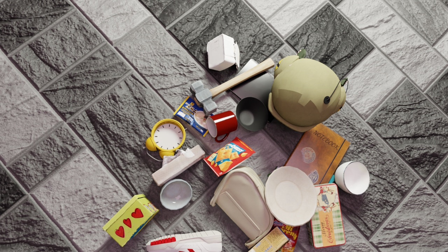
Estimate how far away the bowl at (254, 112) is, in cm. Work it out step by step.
Opposite edges: (252, 97), (252, 131)
Actual span: about 12.0 cm
Span in pixels = 131 - 97 = 34 px
Focal length: about 320 px
Distance = focal length * actual span / span in pixels = 320 * 12.0 / 34 = 112.9 cm
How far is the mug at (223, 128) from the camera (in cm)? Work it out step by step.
Opposite edges: (208, 131), (237, 122)
Actual span: about 10.5 cm
Span in pixels = sqrt((237 - 208)^2 + (131 - 122)^2) = 30 px
Distance = focal length * actual span / span in pixels = 320 * 10.5 / 30 = 112.0 cm
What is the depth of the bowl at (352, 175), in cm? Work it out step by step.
Opposite edges: (334, 177), (369, 177)
Actual span: about 12.2 cm
Span in pixels = 369 - 334 = 35 px
Distance = focal length * actual span / span in pixels = 320 * 12.2 / 35 = 111.5 cm
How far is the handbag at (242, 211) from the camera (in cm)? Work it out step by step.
Opposite edges: (223, 178), (269, 232)
Actual span: about 23.5 cm
Span in pixels = sqrt((269 - 223)^2 + (232 - 178)^2) = 71 px
Distance = focal length * actual span / span in pixels = 320 * 23.5 / 71 = 105.9 cm
